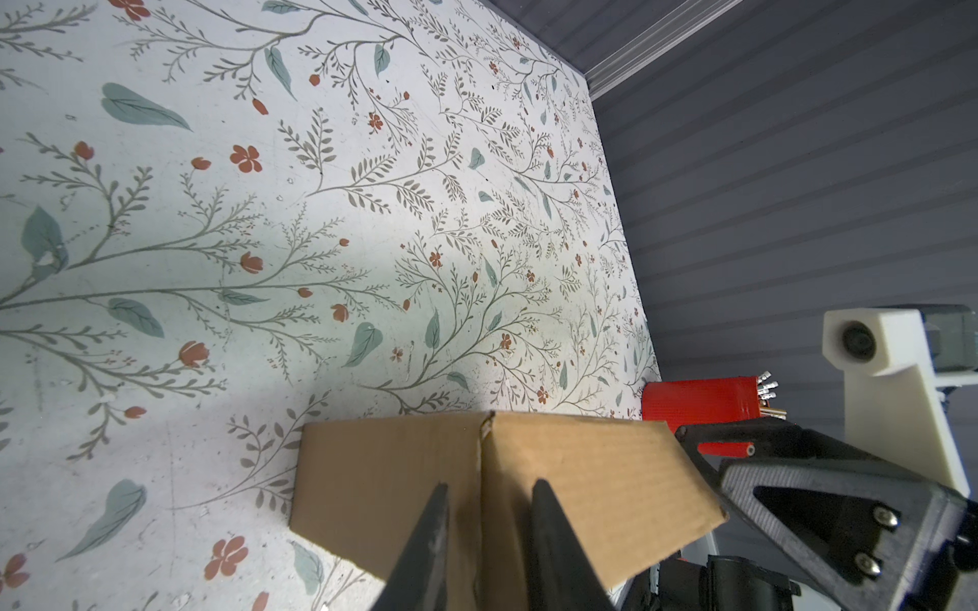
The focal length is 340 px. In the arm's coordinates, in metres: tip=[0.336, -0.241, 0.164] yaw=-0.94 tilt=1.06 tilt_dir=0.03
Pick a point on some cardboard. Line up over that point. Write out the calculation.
Cardboard: pixel (640, 505)
Where the gripper would land: (485, 503)
Offset right in the picture ≈ 0.079 m
Offset up in the picture ≈ -0.009 m
Picture right, in the arm's axes = (cos(yaw), sin(yaw)) = (cos(-0.94), sin(-0.94)) = (0.590, -0.808)
Picture up, in the arm's axes = (-sin(yaw), cos(yaw)) = (0.808, 0.590)
Move = offset right × picture right + offset up × picture up = 0.079 × (0.590, -0.808) + (-0.009) × (0.808, 0.590) = (0.039, -0.069) m
Goal = tip + move = (0.336, -0.241) + (0.039, -0.069) = (0.375, -0.310) m
Length of the move = √(0.039² + (-0.069)²) = 0.079 m
Lined up before moving (within 0.02 m)? 0.079 ≥ 0.02, so no
